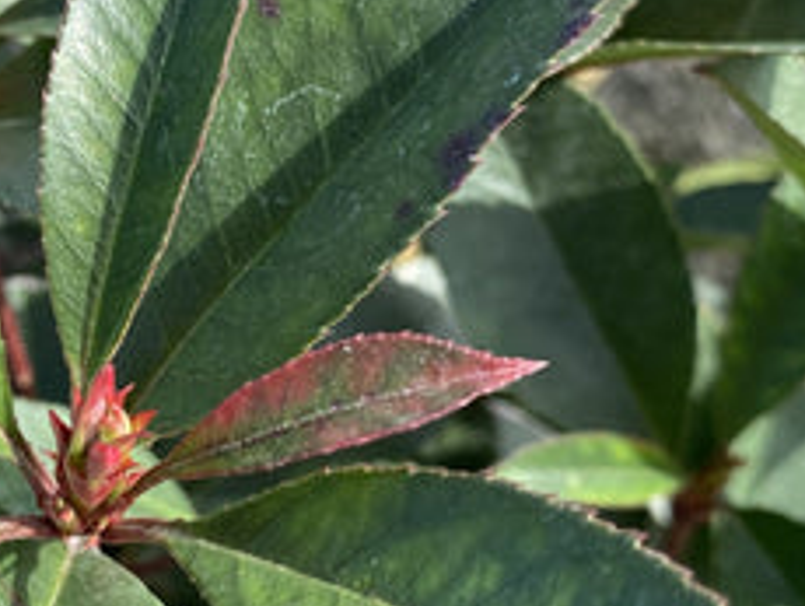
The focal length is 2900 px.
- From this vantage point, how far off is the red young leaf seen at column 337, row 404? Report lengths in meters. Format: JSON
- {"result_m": 0.337}
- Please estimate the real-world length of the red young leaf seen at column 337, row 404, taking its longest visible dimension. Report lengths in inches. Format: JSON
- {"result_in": 1.8}
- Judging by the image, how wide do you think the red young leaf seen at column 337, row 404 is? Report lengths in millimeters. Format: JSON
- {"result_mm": 12}
